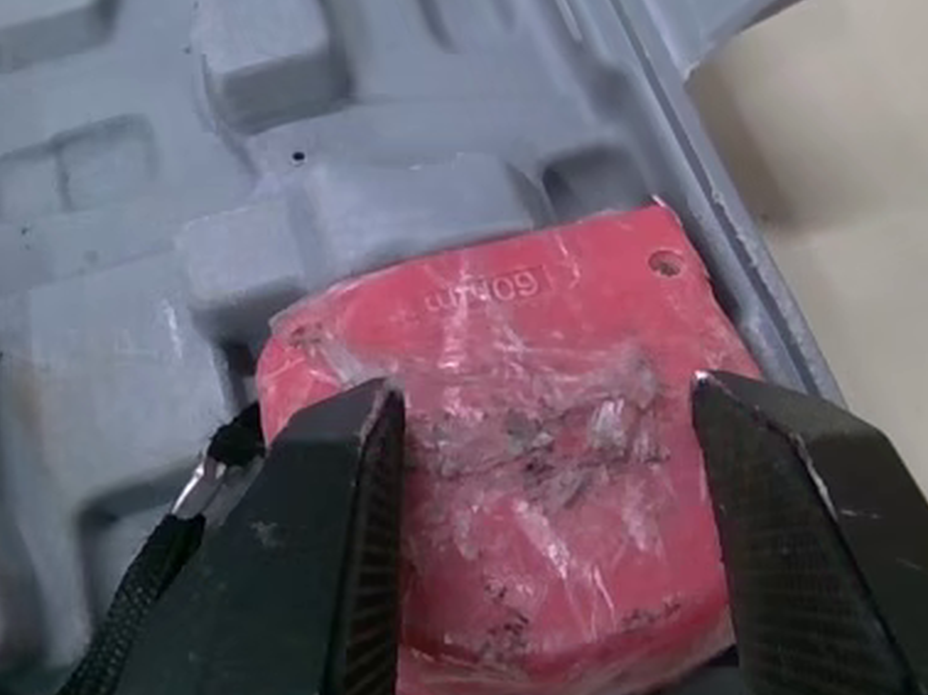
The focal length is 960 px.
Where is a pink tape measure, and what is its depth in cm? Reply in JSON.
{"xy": [526, 480], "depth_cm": 10.2}
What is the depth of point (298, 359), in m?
0.114
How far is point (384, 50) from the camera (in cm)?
15.0
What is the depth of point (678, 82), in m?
0.133
